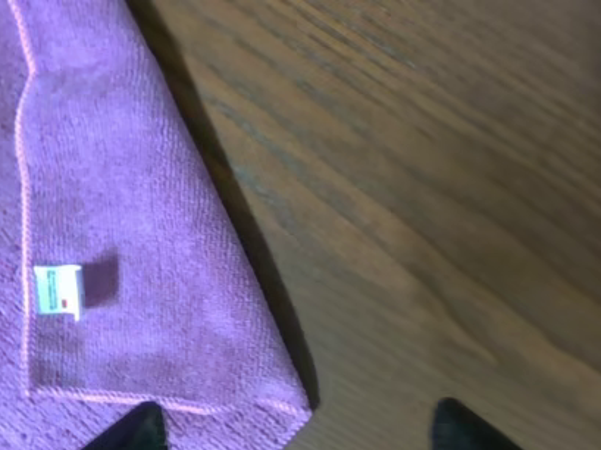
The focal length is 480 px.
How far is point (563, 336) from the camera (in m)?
0.204
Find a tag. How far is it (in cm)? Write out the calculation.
Location: (59, 287)
Endpoints: (58, 266), (58, 313)
Apparent span = 313 - 266 = 47 px
True span ≈ 2.1 cm
Depth = focal length * true span / apparent span = 480 * 2.1 / 47 = 21.4 cm
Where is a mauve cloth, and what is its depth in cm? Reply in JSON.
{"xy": [13, 162], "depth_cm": 21.4}
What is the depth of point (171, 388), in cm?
20.9
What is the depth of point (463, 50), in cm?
20.2
